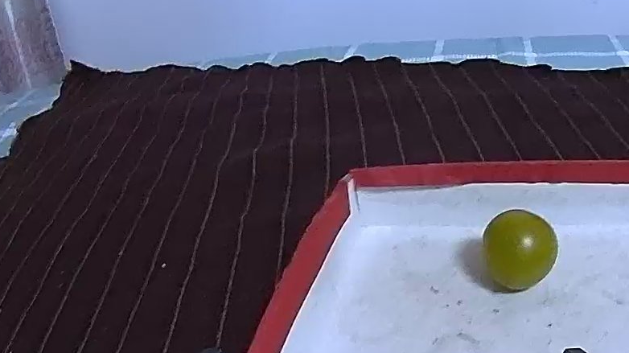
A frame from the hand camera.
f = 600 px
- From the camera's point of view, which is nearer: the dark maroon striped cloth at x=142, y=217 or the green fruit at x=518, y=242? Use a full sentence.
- Weighing the dark maroon striped cloth at x=142, y=217 against the green fruit at x=518, y=242 for camera distance, the nearer is the green fruit.
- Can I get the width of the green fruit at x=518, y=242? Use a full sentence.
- Side to side, the width of the green fruit at x=518, y=242 is about 0.032m.
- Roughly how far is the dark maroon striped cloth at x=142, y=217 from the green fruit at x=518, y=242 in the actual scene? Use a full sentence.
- distance from the dark maroon striped cloth at x=142, y=217 to the green fruit at x=518, y=242 is roughly 0.235m
